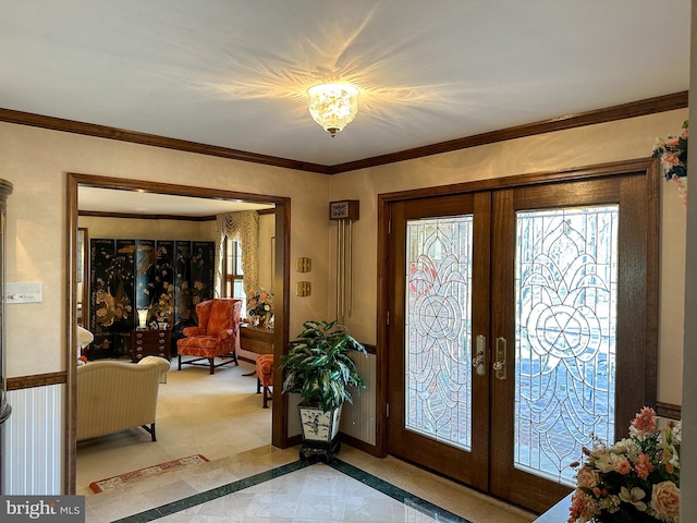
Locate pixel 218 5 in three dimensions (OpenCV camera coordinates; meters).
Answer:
(-0.42, -0.83, 1.58)

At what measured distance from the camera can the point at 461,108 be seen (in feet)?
8.76

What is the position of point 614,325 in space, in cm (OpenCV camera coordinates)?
(147, 35, 268)

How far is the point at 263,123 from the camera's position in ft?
9.73

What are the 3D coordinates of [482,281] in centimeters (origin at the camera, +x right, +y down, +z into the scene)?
(90, 14, 327)

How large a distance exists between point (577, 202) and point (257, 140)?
2.11 meters

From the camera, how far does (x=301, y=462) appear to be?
3828 millimetres

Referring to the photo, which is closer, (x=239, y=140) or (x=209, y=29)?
(x=209, y=29)

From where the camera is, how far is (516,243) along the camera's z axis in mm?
3105

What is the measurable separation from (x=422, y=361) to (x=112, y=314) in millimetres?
5922

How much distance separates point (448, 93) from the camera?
2.41m

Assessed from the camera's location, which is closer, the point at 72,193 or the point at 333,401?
the point at 72,193

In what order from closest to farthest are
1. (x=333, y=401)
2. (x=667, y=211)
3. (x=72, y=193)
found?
1. (x=667, y=211)
2. (x=72, y=193)
3. (x=333, y=401)

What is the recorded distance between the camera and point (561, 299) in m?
2.89

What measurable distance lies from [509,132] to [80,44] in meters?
2.37

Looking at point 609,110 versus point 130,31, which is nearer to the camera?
point 130,31

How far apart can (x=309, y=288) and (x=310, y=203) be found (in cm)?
74

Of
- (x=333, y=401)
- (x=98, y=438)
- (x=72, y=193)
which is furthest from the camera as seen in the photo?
(x=98, y=438)

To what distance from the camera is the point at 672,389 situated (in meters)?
2.43

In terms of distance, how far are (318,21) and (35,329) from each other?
245cm

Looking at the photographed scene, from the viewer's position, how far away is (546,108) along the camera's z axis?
2660mm

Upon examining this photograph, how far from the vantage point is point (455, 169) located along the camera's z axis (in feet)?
11.2

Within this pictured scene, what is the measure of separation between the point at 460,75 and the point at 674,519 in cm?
179
